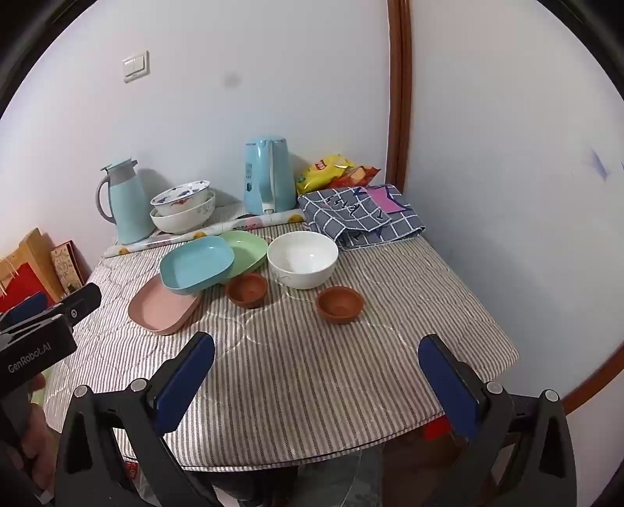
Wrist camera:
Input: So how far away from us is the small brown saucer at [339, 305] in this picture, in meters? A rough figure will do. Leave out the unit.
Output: 0.38
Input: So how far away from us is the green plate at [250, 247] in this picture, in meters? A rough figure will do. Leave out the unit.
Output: 0.50
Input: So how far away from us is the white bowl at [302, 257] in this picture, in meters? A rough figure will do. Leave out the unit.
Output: 0.45
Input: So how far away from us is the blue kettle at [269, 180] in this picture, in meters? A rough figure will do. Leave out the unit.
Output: 0.51
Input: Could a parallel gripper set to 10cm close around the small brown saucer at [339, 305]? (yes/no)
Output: yes
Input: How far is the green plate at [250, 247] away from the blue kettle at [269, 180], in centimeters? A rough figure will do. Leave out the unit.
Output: 16
